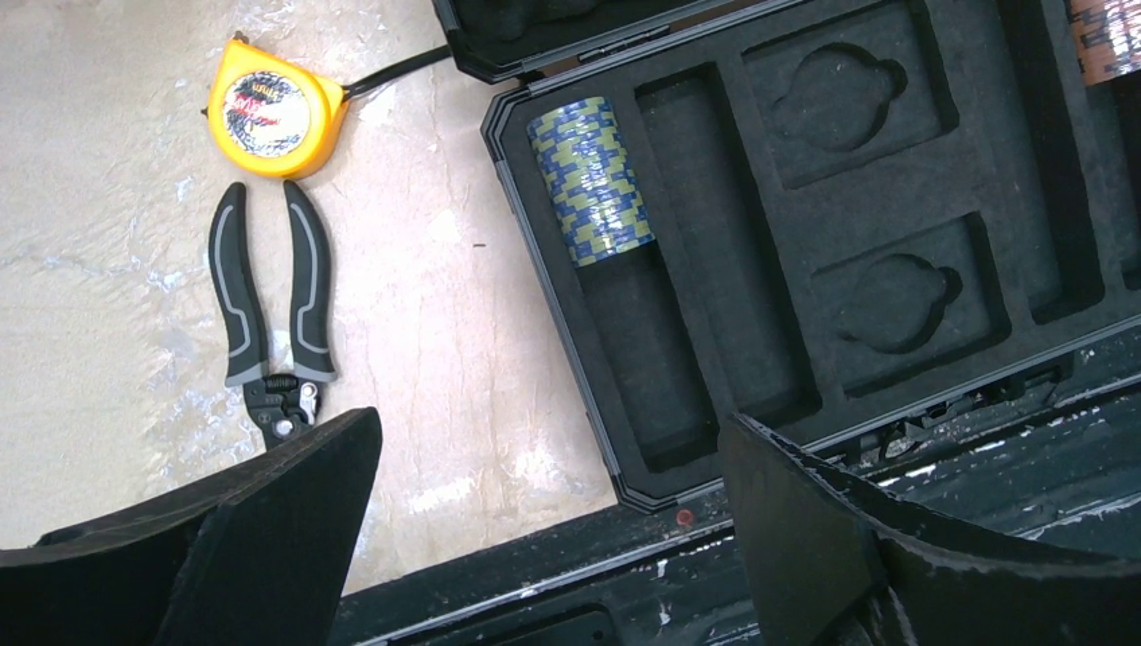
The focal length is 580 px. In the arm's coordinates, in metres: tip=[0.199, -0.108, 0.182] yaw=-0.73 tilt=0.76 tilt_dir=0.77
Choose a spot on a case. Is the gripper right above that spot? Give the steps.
Case: pixel (886, 160)
Going straight down, the gripper lands at: (540, 342)
Gap right in the picture ≈ 0.162 m
Gap up in the picture ≈ 0.093 m
Picture right, in the arm's axes = (cos(yaw), sin(yaw)) = (cos(-0.73), sin(-0.73)) = (0.745, -0.667)
Picture up, in the arm's axes = (-sin(yaw), cos(yaw)) = (0.667, 0.745)
Move = gap right × picture right + gap up × picture up = 0.162 × (0.745, -0.667) + 0.093 × (0.667, 0.745) = (0.183, -0.039) m
New position = tip + move = (0.199, -0.108) + (0.183, -0.039) = (0.382, -0.147) m
Length of the move = √(0.183² + (-0.039)²) = 0.187 m
Lined up (within 0.02 m)? 0.187 ≥ 0.02, so no
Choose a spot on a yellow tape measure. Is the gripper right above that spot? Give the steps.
Yellow tape measure: pixel (279, 106)
Going straight down, the gripper lands at: (540, 342)
Gap right in the picture ≈ -0.127 m
Gap up in the picture ≈ 0.117 m
Picture right, in the arm's axes = (cos(yaw), sin(yaw)) = (cos(-0.73), sin(-0.73)) = (0.745, -0.667)
Picture up, in the arm's axes = (-sin(yaw), cos(yaw)) = (0.667, 0.745)
Move = gap right × picture right + gap up × picture up = -0.127 × (0.745, -0.667) + 0.117 × (0.667, 0.745) = (-0.017, 0.172) m
New position = tip + move = (0.199, -0.108) + (-0.017, 0.172) = (0.182, 0.064) m
Length of the move = √((-0.017)² + 0.172²) = 0.173 m
Lined up (within 0.02 m)? 0.173 ≥ 0.02, so no
